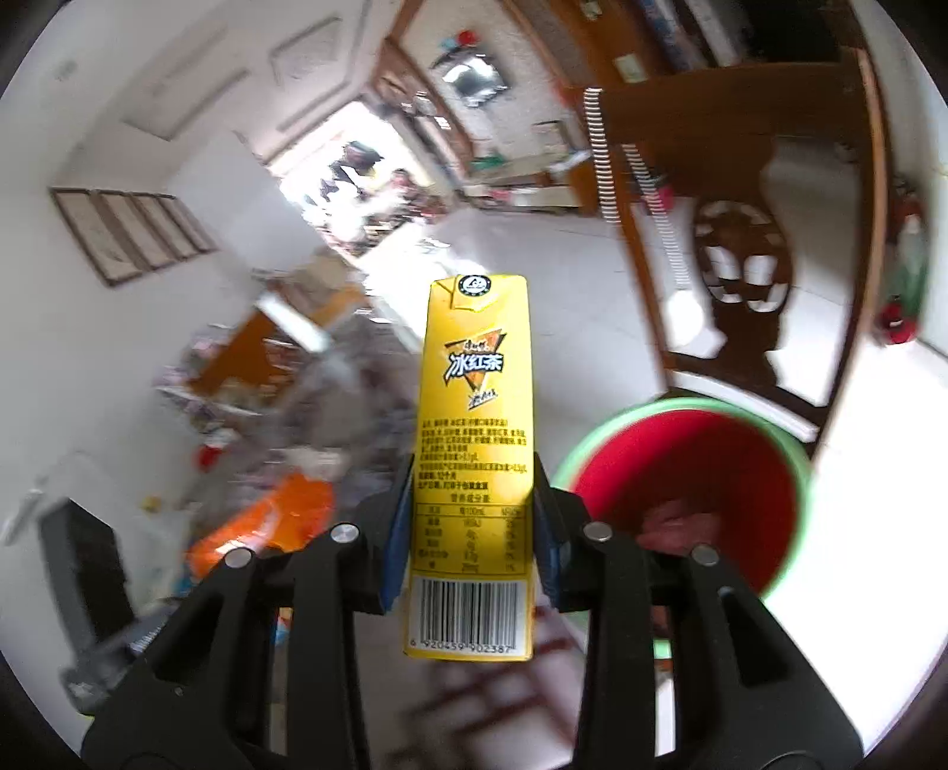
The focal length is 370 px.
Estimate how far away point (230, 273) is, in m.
2.635
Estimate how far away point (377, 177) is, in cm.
447.8
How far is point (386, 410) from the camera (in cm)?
46.2
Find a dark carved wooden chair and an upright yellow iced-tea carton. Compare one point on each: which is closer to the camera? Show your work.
Dark carved wooden chair: pixel (740, 266), depth ≈ 35.9 cm
Upright yellow iced-tea carton: pixel (474, 414), depth ≈ 10.8 cm
Comparison: 10.8 < 35.9
Closer to the camera: upright yellow iced-tea carton
